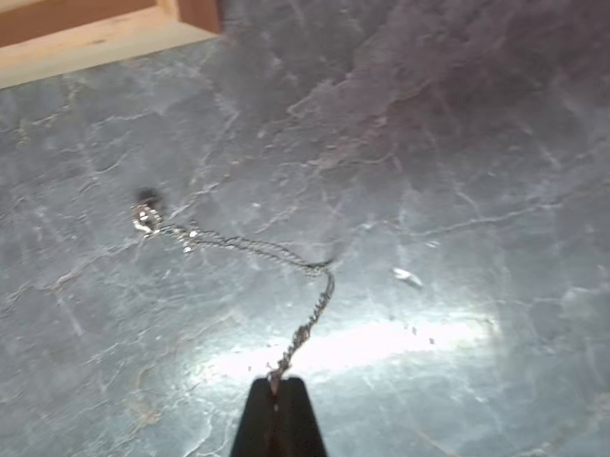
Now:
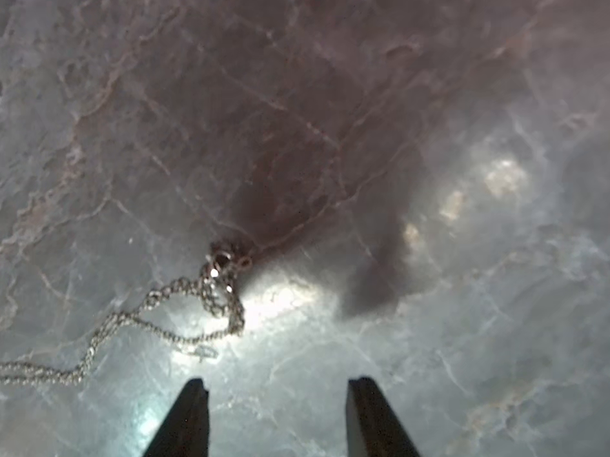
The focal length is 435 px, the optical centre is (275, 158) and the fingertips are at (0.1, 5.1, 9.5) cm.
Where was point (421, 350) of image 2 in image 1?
[573, 332]
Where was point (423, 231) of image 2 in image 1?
[601, 243]
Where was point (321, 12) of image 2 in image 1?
[575, 81]
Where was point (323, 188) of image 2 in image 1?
[539, 192]
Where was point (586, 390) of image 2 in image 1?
out of view
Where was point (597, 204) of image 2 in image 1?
out of view
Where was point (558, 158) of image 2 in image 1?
out of view
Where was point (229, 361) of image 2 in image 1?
[427, 294]
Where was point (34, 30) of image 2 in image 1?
[389, 42]
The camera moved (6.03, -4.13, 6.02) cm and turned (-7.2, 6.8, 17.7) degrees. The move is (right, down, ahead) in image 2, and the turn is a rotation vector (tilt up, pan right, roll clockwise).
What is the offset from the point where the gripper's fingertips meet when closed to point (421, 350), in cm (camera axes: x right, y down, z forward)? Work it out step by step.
Match in image 1: (573, 332)
Lens distortion: small
Corrected for the turn = (573, 332) rotated by (7.2, -6.8, -17.7) degrees = (523, 182)
Parallax in y = 182 - 350 = -168 px
Pixels from centre = 182 - 158 = 24 px
Depth = (focal length * move down - pixels from centre * move ahead) / parallax = (435 * (-4.13) - 24 * 6.02) / (-168) = (-1796.55 - 144.48) / (-168) = -1941.03 / (-168) = 11.6 cm
Right of the camera ~ 3.8 cm
Down from the camera ~ 4.7 cm
Offset = (right, down, depth) - fingertips = (3.8, 4.7, 11.6) - (0.1, 5.1, 9.5) = (3.7, -0.4, 2.1) cm
Between the fingers? no
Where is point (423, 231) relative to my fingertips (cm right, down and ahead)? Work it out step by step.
Match in image 1: (601, 243)
Lens distortion: small
Corrected for the turn = (601, 243) rotated by (7.2, -6.8, -17.7) degrees = (528, 97)
Parallax in y = 97 - 231 = -134 px
Pixels from centre = 97 - 158 = -61 px
Depth = (focal length * move down - pixels from centre * move ahead) / parallax = (435 * (-4.13) - (-61) * 6.02) / (-134) = (-1796.55 - (-367.22)) / (-134) = -1429.33 / (-134) = 10.7 cm
Right of the camera = (x - centre x) * depth / focal length = (423 - 275) * 10.7 / 435 = 3.6 cm
Down from the camera = (y - centre y) * depth / focal length = (231 - 158) * 10.7 / 435 = 1.8 cm
Offset = (right, down, depth) - fingertips = (3.6, 1.8, 10.7) - (0.1, 5.1, 9.5) = (3.5, -3.3, 1.2) cm
Between the fingers? no
